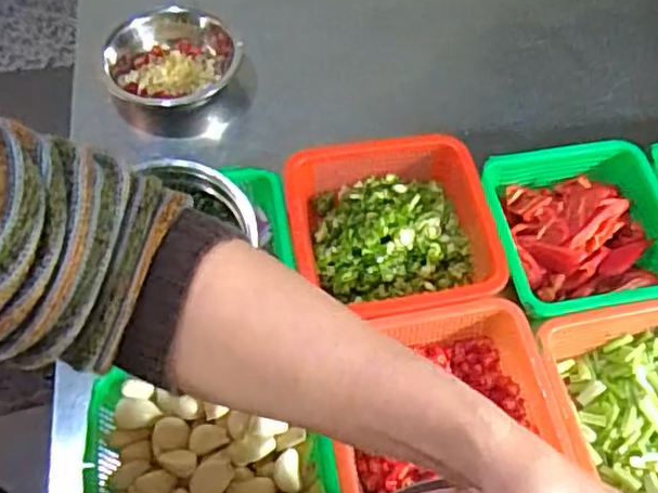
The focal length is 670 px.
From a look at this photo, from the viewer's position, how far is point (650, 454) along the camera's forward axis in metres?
0.522

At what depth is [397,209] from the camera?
62.1 centimetres

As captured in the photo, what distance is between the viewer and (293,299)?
0.340 metres

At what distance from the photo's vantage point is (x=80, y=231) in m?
0.309

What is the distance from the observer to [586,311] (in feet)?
1.842

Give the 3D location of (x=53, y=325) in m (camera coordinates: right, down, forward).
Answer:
(-0.124, 0.036, 0.323)

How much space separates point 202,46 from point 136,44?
0.073m

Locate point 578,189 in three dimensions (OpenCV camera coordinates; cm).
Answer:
(25.0, -5.7, 65.1)

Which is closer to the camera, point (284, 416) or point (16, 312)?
point (16, 312)

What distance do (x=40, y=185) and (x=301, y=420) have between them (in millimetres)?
165

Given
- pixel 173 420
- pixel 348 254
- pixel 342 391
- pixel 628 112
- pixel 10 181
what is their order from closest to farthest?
pixel 10 181 < pixel 342 391 < pixel 173 420 < pixel 348 254 < pixel 628 112

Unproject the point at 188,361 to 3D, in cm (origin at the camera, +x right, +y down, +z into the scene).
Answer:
(-6.7, 5.5, 33.8)

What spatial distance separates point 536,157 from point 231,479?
40.4 centimetres

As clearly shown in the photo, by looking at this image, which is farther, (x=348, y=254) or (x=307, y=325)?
(x=348, y=254)

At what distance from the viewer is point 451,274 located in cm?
61.4

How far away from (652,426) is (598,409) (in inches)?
1.70

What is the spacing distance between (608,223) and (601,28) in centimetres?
38.0

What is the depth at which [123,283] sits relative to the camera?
1.060 ft

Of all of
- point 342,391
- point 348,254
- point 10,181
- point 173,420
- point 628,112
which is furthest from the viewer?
point 628,112

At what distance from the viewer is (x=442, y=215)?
0.641 metres

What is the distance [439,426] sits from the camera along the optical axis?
0.321 metres

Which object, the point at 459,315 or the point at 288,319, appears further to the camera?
the point at 459,315

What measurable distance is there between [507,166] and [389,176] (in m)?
0.117
